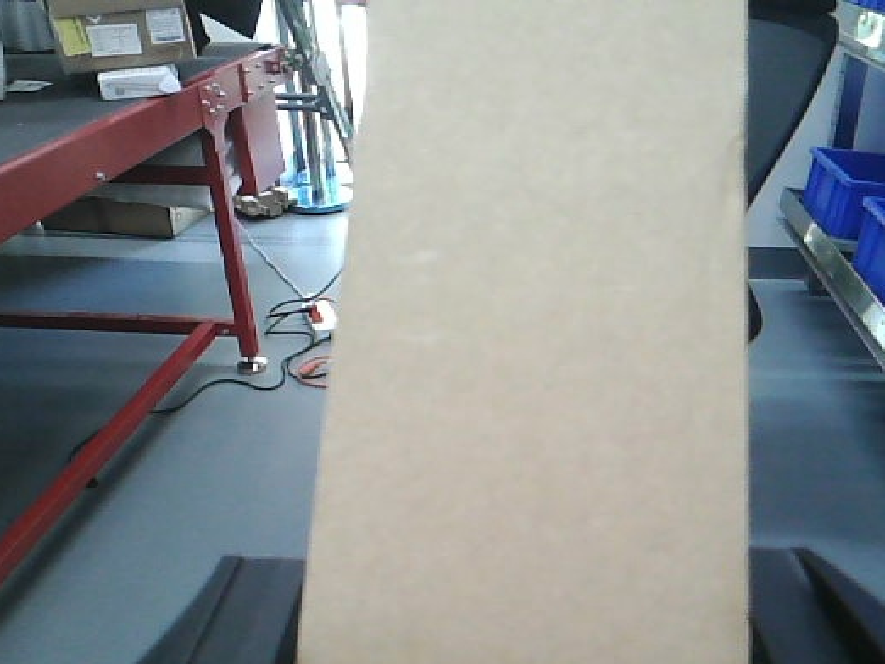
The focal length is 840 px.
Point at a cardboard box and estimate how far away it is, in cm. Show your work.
Pixel: (531, 426)
Endpoints: (326, 406), (746, 406)
Apparent size = 746 - 326 = 420 px
Actual size: about 4.2 cm
Distance = focal length * actual size / apparent size = 840 * 4.2 / 420 = 8.4 cm
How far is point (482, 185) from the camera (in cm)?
8.8
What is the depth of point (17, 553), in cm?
163.5
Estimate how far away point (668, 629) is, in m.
0.08
